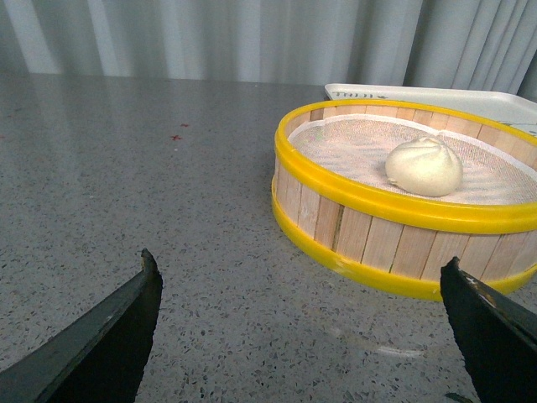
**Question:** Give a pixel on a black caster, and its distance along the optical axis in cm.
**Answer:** not in the image

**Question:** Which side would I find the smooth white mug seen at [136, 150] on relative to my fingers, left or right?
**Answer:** not in the image

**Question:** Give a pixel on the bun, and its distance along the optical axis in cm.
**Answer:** [423, 167], 24.9 cm

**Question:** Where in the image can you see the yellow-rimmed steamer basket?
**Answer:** [369, 238]

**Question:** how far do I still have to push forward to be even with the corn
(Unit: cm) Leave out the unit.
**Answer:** not in the image

